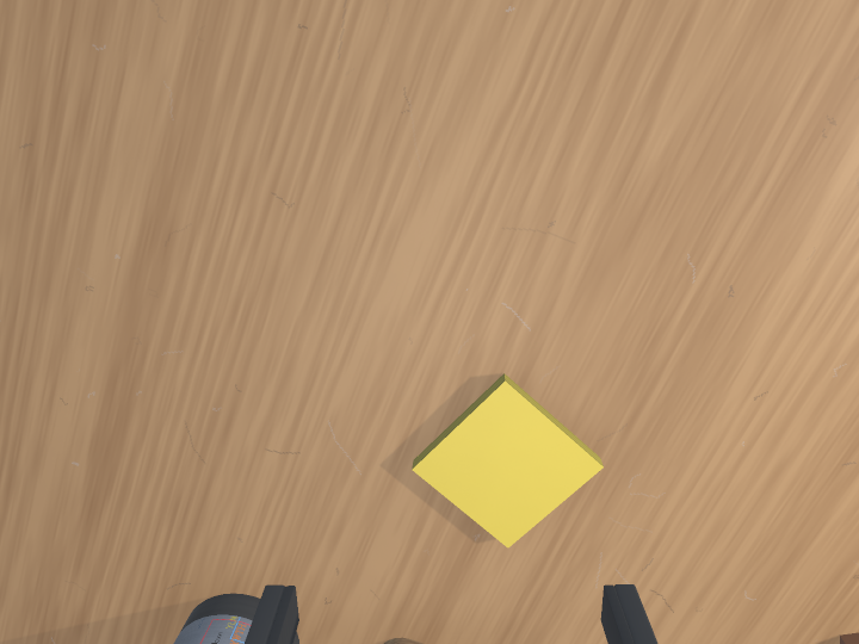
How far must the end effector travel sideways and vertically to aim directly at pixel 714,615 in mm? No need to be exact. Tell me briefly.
Shift 136 millimetres right and 142 millimetres down.
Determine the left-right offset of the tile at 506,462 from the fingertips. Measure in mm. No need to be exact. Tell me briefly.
28 millimetres right, more or less.
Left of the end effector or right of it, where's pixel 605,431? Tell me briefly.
Should be right.
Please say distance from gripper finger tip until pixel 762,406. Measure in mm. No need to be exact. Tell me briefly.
It measures 206 millimetres.
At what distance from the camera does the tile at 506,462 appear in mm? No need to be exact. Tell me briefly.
I'd say 291 millimetres.
